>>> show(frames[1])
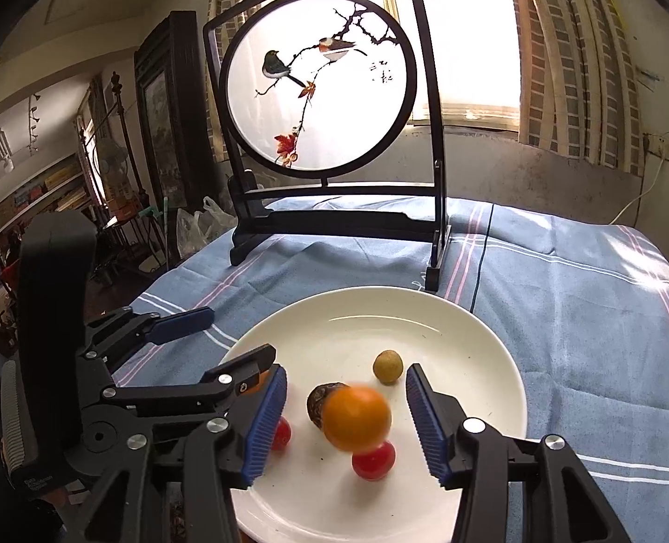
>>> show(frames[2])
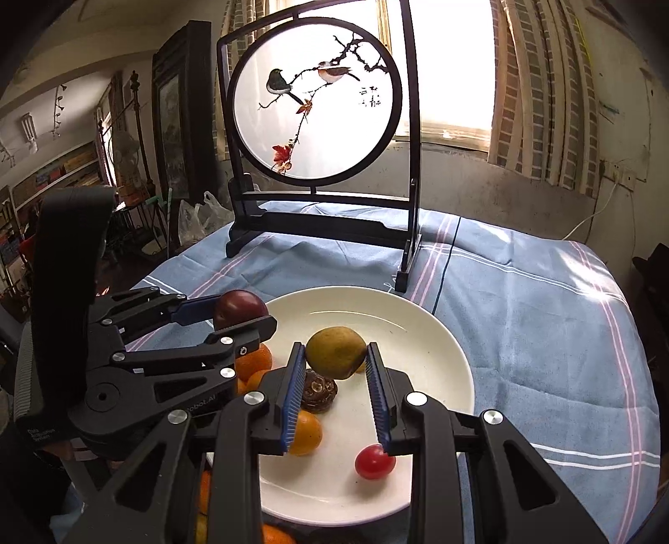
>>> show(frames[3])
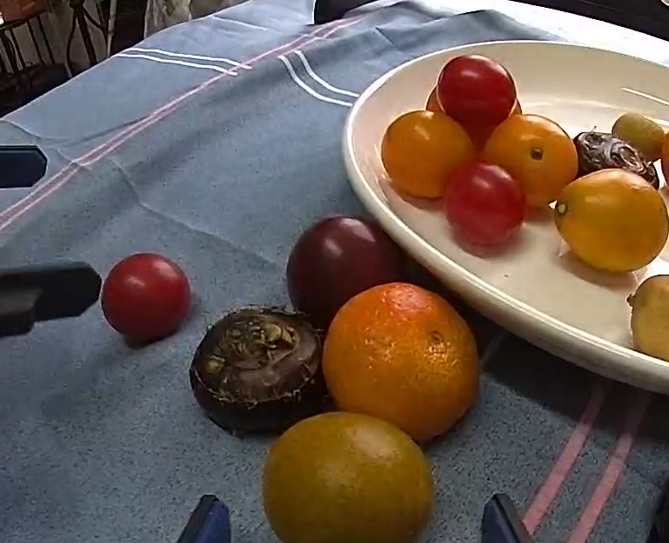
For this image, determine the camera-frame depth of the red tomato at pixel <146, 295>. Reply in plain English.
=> Around 6.8 inches.
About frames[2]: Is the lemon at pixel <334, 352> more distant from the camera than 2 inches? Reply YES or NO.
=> YES.
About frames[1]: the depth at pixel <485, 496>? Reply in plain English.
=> Depth: 1.7 inches.
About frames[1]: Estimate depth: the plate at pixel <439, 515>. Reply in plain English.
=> Estimated at 4.7 inches.
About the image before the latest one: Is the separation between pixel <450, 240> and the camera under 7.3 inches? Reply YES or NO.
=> NO.
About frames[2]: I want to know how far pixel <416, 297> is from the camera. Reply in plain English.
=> It's roughly 13.6 inches from the lens.
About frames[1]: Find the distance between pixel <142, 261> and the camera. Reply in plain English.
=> Somewhere near 91.4 inches.
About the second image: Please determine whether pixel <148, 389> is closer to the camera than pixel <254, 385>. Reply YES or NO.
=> YES.
